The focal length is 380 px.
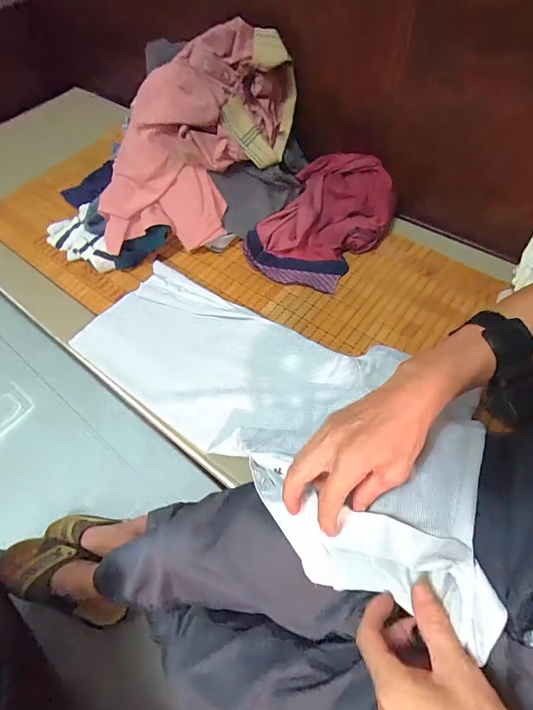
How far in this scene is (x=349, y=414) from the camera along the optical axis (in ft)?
1.152

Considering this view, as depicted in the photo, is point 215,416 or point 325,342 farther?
point 325,342

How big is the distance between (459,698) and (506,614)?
74 millimetres

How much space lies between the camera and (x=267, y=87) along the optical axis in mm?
680

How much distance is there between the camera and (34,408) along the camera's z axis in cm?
104.7

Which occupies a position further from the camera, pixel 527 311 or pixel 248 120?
pixel 248 120

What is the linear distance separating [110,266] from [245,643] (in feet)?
2.017

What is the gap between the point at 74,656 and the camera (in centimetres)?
69.0

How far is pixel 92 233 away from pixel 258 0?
470 millimetres

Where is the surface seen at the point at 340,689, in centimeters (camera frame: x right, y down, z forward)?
(6.9, 31.1, 35.6)

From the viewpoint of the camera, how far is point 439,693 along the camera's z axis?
9.57 inches

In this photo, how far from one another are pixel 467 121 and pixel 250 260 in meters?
0.432

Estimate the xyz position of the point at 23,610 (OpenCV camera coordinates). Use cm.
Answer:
(-44.2, 46.4, 69.6)

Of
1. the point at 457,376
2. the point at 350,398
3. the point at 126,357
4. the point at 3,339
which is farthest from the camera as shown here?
the point at 3,339

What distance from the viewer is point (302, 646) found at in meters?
0.398

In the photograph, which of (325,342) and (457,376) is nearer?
(457,376)

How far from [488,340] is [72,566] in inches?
30.54

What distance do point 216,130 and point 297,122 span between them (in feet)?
0.647

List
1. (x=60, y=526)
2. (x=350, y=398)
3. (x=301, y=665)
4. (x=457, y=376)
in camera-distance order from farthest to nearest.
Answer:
1. (x=60, y=526)
2. (x=350, y=398)
3. (x=301, y=665)
4. (x=457, y=376)

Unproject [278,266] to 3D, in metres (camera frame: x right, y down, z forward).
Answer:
(0.022, -0.161, 0.697)

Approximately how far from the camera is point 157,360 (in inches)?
23.30

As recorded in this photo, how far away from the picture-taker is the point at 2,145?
51.19 inches

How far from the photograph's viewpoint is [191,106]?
0.636 m
